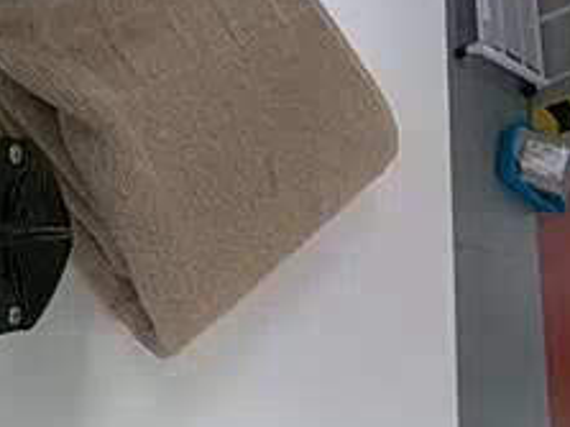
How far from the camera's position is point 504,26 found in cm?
193.9

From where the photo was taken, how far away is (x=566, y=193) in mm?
1907

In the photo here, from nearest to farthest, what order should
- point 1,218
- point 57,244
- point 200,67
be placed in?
point 1,218 → point 57,244 → point 200,67

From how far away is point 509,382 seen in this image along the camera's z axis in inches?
69.15

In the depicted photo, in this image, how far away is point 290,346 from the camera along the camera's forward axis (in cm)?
28.9

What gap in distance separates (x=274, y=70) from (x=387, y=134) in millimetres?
73

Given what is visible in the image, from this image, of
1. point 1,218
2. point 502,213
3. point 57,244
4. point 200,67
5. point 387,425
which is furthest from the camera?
point 502,213

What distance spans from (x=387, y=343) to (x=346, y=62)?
0.163 metres

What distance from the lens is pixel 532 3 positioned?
209.3 cm

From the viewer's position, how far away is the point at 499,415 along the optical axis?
169.6 cm

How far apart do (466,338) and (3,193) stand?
1.665m

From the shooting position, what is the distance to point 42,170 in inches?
7.16

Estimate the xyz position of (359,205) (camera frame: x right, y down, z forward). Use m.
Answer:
(0.044, -0.004, 0.338)

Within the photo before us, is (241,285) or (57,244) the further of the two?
(241,285)

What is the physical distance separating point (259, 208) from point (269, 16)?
0.099 metres

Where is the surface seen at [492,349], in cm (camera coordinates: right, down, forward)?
(63.4, 41.9, 172.7)

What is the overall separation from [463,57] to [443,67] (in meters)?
1.623

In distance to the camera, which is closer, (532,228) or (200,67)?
(200,67)

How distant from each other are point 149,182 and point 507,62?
6.352 ft

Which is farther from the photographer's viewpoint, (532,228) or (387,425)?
(532,228)

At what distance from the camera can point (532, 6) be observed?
2090 mm

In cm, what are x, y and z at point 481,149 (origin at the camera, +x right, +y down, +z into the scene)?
(64.9, -21.1, 188.1)

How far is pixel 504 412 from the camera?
1.710 metres
